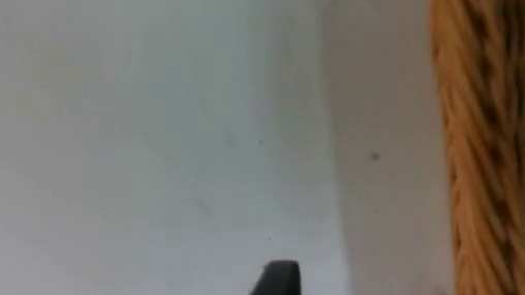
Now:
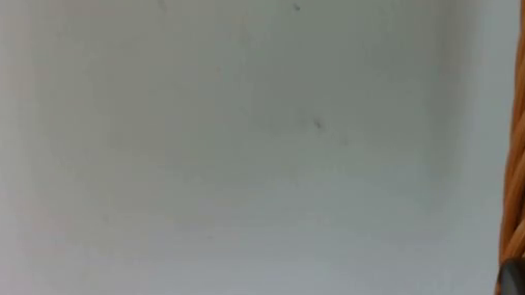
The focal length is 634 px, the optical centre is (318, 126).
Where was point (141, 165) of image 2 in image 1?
out of view
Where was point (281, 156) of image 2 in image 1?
out of view
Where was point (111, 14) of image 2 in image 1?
[150, 235]
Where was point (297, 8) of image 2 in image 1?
[379, 151]
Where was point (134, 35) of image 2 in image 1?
[184, 253]
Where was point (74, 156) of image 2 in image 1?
out of view
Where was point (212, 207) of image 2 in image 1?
out of view
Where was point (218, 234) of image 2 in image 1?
out of view
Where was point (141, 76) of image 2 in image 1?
out of view
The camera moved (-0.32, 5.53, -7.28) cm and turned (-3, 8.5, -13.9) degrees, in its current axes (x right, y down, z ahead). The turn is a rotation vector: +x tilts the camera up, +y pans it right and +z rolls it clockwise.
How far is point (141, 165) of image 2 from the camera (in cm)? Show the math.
Same point in image 1: out of view, so can't triangulate
Estimated depth ≈ 28.6 cm
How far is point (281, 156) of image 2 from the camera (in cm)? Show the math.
Same point in image 1: out of view, so can't triangulate
Estimated depth ≈ 31.5 cm
